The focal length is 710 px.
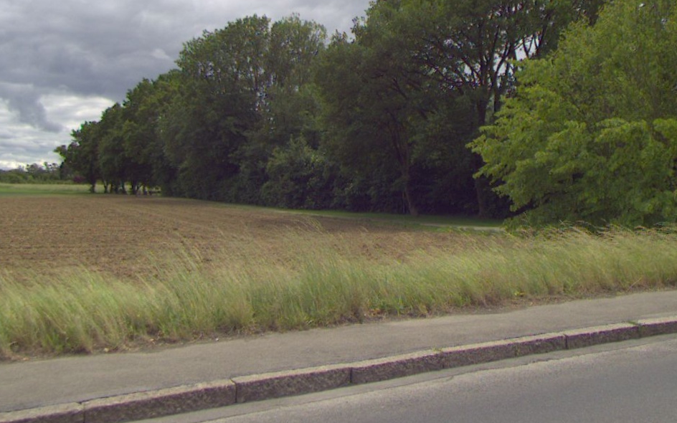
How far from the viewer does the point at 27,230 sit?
116ft

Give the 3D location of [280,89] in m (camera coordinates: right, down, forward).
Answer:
(-6.56, -13.20, 78.51)

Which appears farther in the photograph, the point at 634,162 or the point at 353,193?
the point at 353,193

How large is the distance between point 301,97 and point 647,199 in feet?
201

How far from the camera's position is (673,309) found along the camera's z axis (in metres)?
8.15

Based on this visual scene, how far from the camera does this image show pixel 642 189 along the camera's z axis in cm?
1845

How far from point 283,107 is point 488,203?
32013mm

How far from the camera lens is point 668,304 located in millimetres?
8584

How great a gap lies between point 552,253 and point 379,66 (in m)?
41.9

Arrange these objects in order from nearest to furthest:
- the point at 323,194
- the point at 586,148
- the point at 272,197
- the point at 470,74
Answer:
1. the point at 586,148
2. the point at 470,74
3. the point at 323,194
4. the point at 272,197

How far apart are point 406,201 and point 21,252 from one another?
34.2 meters

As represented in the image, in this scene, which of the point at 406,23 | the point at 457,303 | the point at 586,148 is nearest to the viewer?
the point at 457,303

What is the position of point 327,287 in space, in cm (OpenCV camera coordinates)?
(-13, 83, 812)

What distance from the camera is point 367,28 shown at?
1962 inches

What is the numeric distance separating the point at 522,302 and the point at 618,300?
129 cm

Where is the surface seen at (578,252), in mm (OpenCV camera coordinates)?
(3515, 567, 10545)

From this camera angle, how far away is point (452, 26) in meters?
49.9

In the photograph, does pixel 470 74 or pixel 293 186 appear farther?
pixel 293 186

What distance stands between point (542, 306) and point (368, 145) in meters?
48.4

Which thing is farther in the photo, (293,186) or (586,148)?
(293,186)

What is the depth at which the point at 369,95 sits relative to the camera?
5467cm

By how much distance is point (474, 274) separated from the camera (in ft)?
29.9

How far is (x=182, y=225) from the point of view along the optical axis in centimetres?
4202
